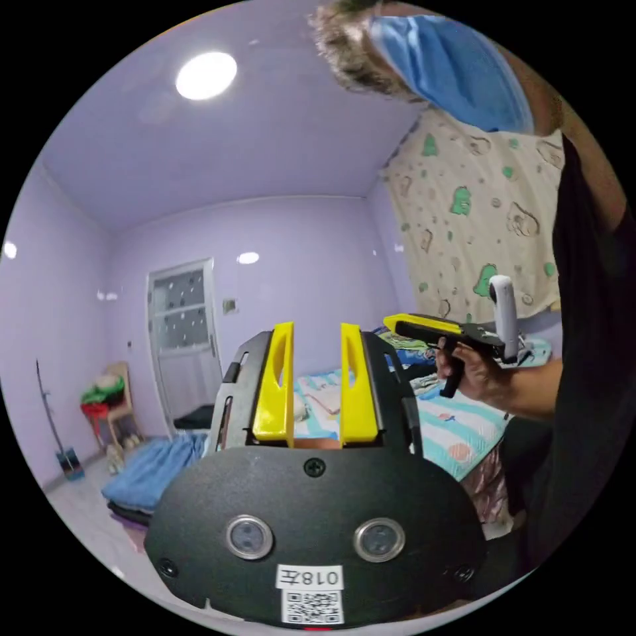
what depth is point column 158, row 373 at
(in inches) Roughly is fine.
Roughly 75 inches.
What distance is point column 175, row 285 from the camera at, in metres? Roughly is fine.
Somewhere near 2.13 metres.
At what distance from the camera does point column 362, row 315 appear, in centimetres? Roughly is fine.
Roughly 267 centimetres.
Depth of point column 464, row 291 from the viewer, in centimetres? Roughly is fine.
152 centimetres, roughly.
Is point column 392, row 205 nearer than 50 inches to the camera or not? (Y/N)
N
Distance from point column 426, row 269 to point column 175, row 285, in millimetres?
approx 3316 millimetres
